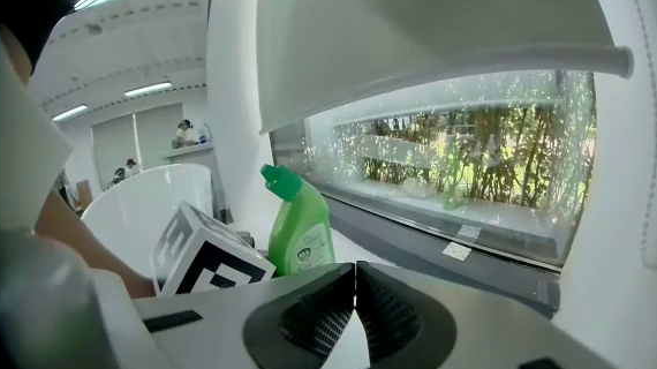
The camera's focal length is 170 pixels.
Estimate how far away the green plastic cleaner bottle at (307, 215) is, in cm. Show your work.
Actual size: about 5.6 cm
Endpoints: (276, 220), (327, 212)
Apparent size = sqrt((327 - 276)^2 + (220 - 212)^2) = 52 px
Distance from the camera = focal length * actual size / apparent size = 170 * 5.6 / 52 = 18.3 cm
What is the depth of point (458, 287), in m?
0.065
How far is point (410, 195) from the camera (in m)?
0.511
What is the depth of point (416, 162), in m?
0.477
